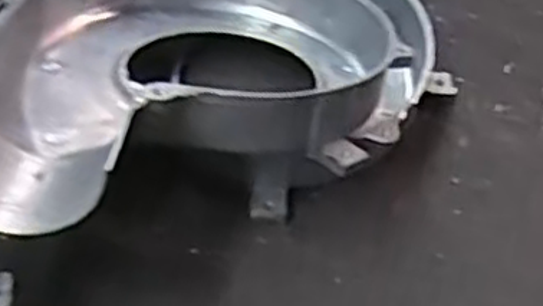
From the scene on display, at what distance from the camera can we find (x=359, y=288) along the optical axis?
0.35 m

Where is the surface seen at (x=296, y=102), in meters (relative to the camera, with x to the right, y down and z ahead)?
(0.009, -0.018, 0.331)

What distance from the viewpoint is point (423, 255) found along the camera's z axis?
1.190 ft

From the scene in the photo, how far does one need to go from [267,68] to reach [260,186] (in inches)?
2.78

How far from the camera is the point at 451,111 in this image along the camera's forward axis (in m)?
0.42

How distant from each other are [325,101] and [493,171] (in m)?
0.10

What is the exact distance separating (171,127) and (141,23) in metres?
0.11

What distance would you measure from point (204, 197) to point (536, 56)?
0.18m

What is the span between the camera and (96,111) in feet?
1.16

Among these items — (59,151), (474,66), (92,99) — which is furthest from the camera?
(474,66)

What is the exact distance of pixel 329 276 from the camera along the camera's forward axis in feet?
1.17

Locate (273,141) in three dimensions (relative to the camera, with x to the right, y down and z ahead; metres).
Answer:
(0.001, -0.004, 0.339)

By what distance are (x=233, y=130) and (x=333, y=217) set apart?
0.07 meters

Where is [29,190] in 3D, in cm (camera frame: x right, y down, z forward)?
(-8.1, 1.2, 30.9)

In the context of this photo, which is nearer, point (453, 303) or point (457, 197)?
point (453, 303)

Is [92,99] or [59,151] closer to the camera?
[59,151]

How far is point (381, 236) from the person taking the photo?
0.37 metres

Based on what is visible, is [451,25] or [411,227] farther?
[451,25]

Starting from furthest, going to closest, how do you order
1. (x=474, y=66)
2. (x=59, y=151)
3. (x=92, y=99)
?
1. (x=474, y=66)
2. (x=92, y=99)
3. (x=59, y=151)

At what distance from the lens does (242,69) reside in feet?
1.40

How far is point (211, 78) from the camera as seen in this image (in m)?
0.43

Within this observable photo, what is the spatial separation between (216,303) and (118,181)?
6.9cm

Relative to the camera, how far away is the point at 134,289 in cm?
34.7
